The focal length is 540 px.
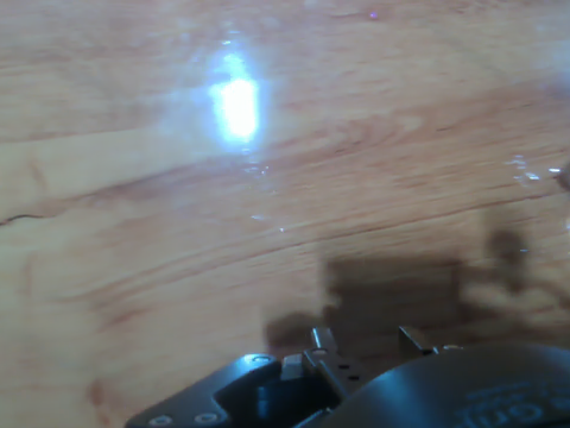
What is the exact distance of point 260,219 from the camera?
0.392 meters

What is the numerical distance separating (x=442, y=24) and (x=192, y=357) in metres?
0.300

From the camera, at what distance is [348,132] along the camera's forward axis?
38.8 centimetres

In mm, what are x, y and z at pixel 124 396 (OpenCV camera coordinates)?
(-120, 136, 400)

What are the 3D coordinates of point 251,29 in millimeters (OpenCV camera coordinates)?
(-24, -130, 380)

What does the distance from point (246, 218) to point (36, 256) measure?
156 mm

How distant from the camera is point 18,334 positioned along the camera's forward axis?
39.5 cm

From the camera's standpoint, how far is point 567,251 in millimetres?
398

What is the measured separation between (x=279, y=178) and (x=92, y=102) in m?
0.145

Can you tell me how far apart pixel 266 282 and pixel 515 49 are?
243 mm

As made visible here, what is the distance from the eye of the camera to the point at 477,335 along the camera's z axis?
1.318 feet

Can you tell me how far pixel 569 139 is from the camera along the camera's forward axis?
391 millimetres

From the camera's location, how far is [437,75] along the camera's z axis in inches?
15.18

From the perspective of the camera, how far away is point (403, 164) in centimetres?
39.0

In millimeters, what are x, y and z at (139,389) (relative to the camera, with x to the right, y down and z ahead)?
(-109, 131, 400)

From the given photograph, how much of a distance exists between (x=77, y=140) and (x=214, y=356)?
186 millimetres

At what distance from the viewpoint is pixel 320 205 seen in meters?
0.392

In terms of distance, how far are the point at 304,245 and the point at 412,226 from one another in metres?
0.080
